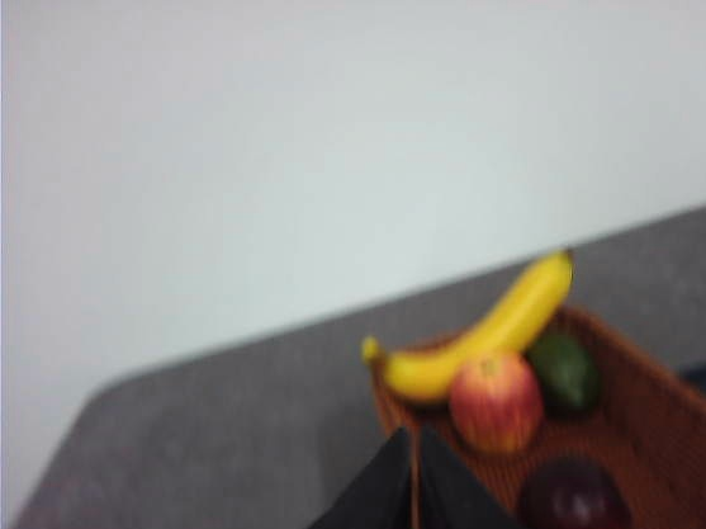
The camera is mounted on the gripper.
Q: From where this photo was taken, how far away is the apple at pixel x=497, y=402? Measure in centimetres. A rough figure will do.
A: 39
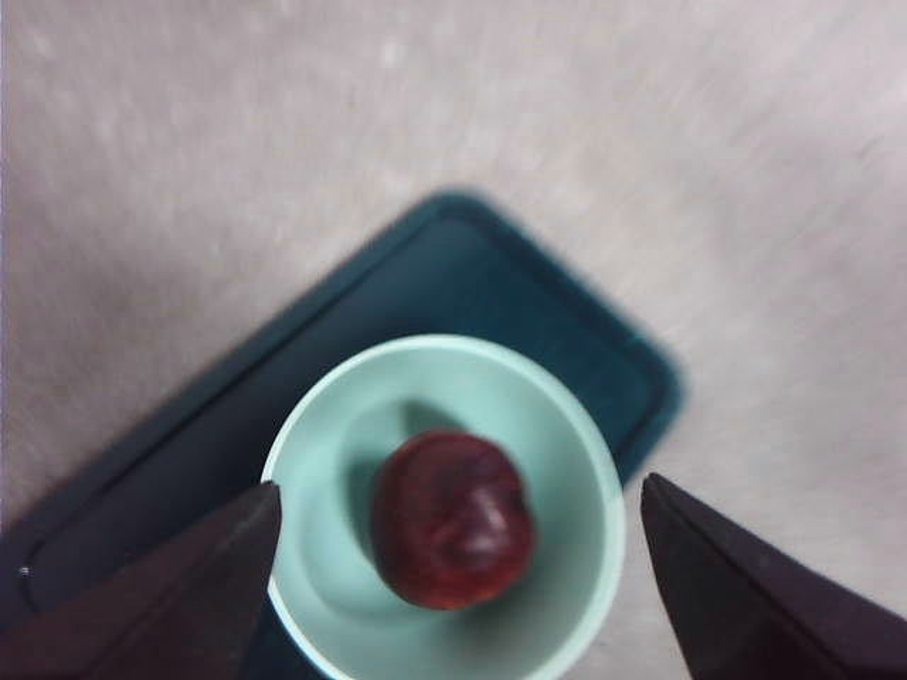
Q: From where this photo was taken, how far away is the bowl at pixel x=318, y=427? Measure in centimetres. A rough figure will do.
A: 24
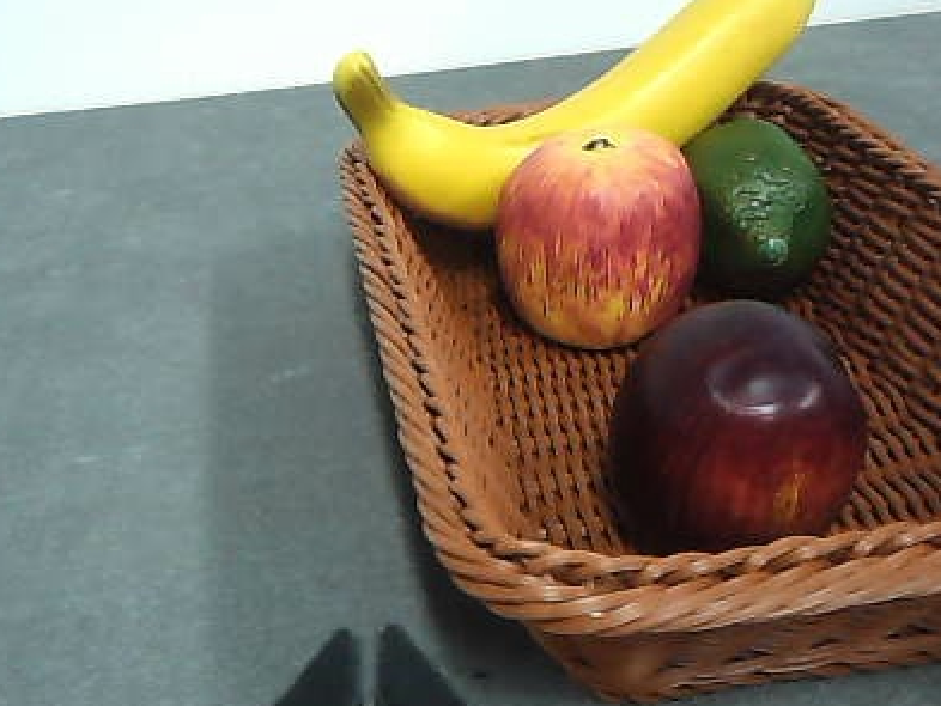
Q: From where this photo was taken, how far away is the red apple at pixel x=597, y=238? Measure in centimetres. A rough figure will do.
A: 34
